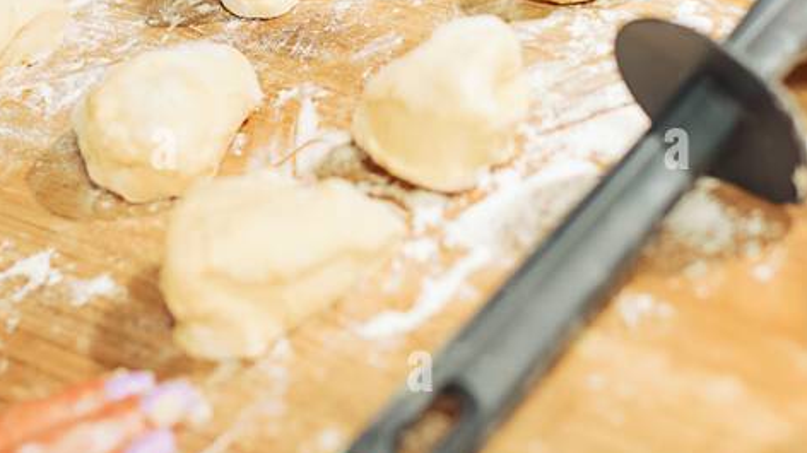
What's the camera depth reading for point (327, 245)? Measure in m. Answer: 0.769 meters
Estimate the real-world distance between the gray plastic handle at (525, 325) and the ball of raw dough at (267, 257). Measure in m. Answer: 0.099 meters
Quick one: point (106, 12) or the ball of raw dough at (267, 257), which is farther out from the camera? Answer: point (106, 12)
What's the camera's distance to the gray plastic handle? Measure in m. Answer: 0.704 meters
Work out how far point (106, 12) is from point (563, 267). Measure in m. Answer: 0.293 meters
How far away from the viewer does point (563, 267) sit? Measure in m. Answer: 0.715 meters
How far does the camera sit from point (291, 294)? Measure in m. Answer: 0.765 meters
